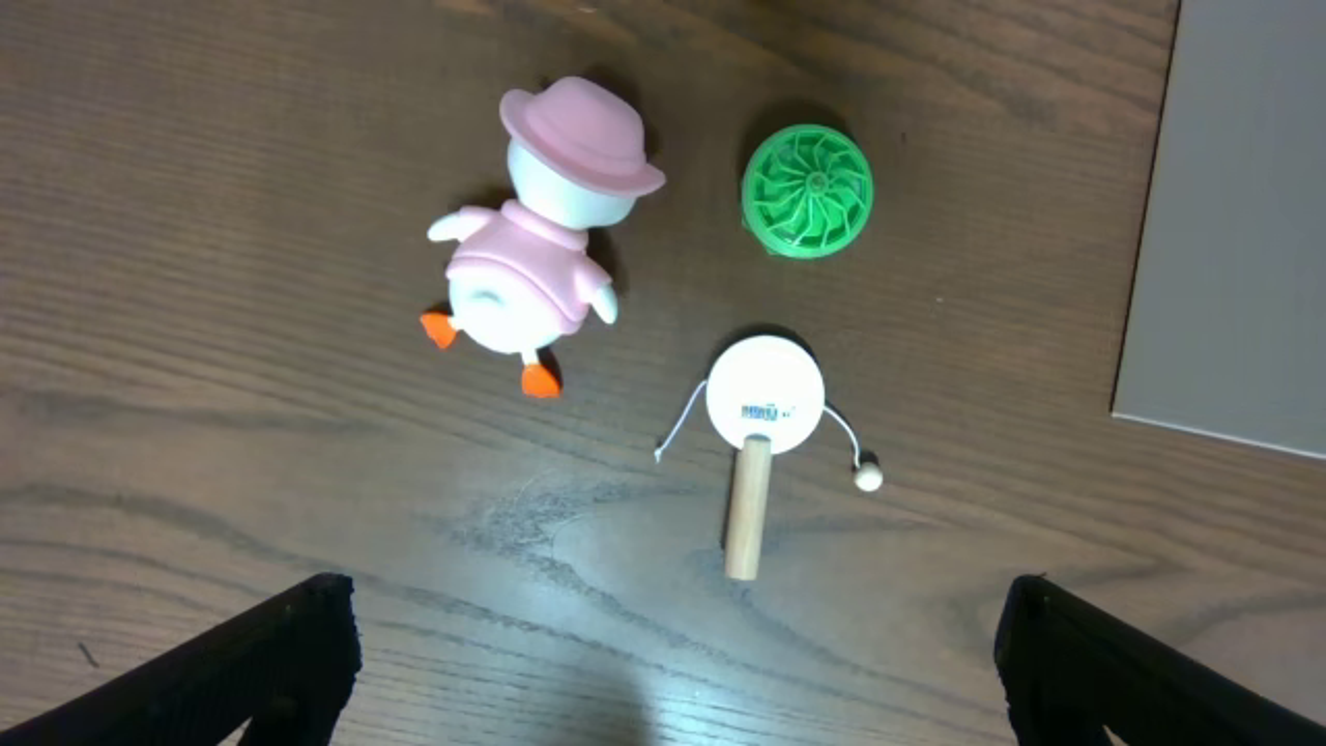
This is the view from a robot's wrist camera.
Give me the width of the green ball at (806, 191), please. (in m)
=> 0.052 meters
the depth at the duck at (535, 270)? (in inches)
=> The duck at (535, 270) sits about 9.6 inches away.
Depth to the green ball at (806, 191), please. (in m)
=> Looks like 0.256 meters.
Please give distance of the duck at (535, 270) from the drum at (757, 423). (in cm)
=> Straight line: 11.0 centimeters.
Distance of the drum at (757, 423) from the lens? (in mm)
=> 281 millimeters or so.
